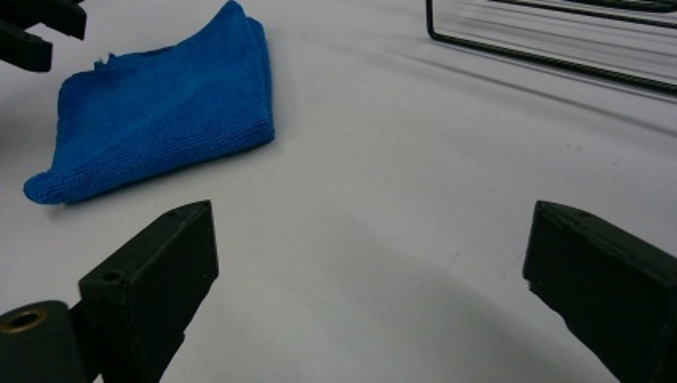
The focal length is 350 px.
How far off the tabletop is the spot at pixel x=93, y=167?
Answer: roughly 1.9 centimeters
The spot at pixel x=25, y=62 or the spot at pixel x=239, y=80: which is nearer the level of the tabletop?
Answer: the spot at pixel x=239, y=80
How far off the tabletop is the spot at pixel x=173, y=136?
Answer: roughly 1.8 centimeters
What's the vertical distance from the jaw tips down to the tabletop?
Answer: roughly 4.5 centimeters
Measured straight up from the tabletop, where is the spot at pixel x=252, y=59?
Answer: roughly 1.7 centimeters
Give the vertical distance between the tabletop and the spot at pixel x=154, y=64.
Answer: roughly 1.6 centimeters
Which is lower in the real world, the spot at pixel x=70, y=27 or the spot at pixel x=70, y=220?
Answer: the spot at pixel x=70, y=220
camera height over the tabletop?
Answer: roughly 13.7 centimeters
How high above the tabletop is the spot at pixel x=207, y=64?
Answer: roughly 1.6 centimeters
